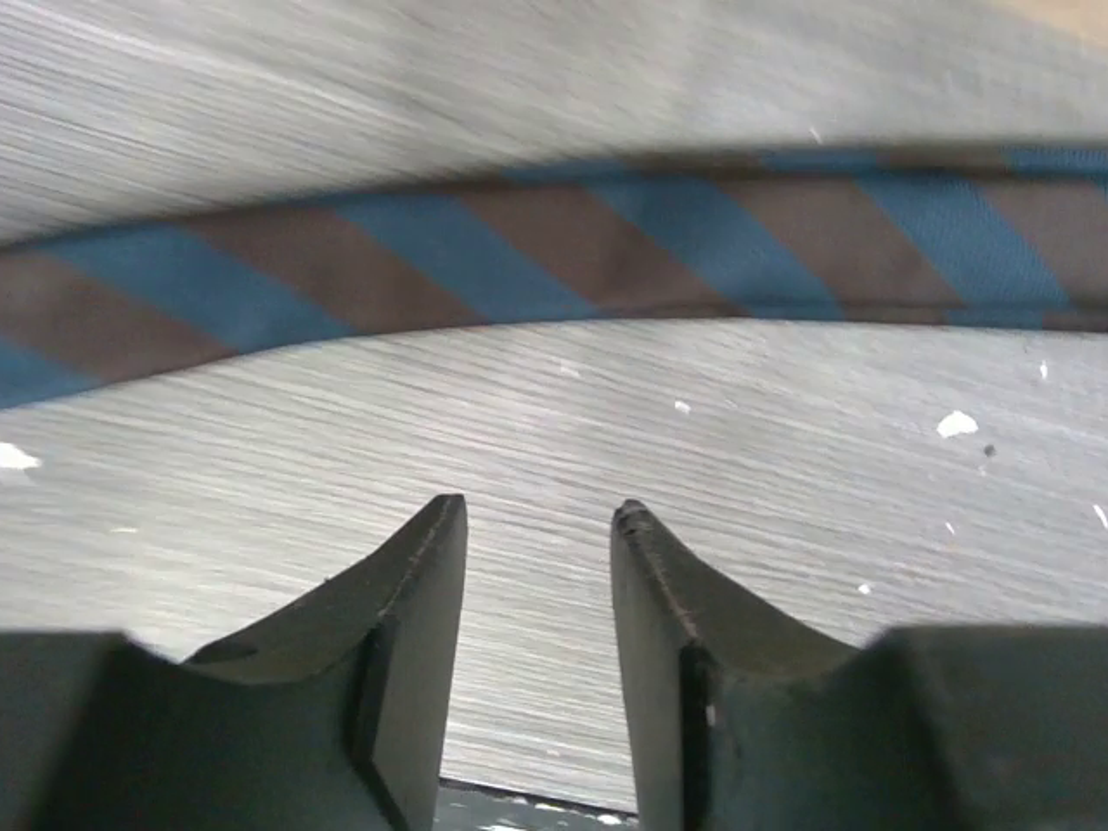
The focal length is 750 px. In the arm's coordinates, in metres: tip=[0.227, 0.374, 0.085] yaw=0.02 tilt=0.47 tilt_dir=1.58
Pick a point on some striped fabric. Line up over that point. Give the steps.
Striped fabric: pixel (1024, 238)
Going straight down, the gripper lands at: (534, 392)
Error right in the picture ≈ 0.123 m
Error up in the picture ≈ 0.046 m
Picture right, in the arm's axes = (cos(yaw), sin(yaw)) = (cos(0.02), sin(0.02)) = (1.000, 0.020)
Picture up, in the arm's axes = (-sin(yaw), cos(yaw)) = (-0.020, 1.000)
Move = error right * picture right + error up * picture up = 0.123 * (1.000, 0.020) + 0.046 * (-0.020, 1.000) = (0.122, 0.048) m
Goal = tip + move = (0.227, 0.374) + (0.122, 0.048) = (0.349, 0.422) m
Length of the move = sqrt(0.122^2 + 0.048^2) = 0.131 m
Lined up before moving (within 0.02 m)? 0.131 >= 0.02, so no
